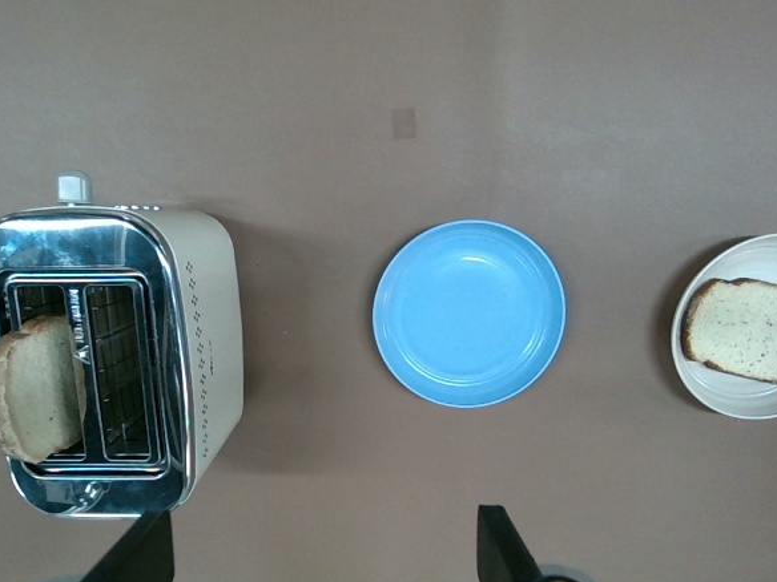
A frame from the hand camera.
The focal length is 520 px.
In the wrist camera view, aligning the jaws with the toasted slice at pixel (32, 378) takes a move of 22.6 centimetres left and 0.6 centimetres up.
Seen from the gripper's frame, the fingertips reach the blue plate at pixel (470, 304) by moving 12.5 centimetres right, 4.9 centimetres up and 38.7 centimetres forward.
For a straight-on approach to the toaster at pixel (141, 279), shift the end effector 14.8 centimetres left and 7.6 centimetres up.
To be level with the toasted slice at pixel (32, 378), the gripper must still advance 20.4 centimetres.
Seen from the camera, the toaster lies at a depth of 37.1 centimetres.
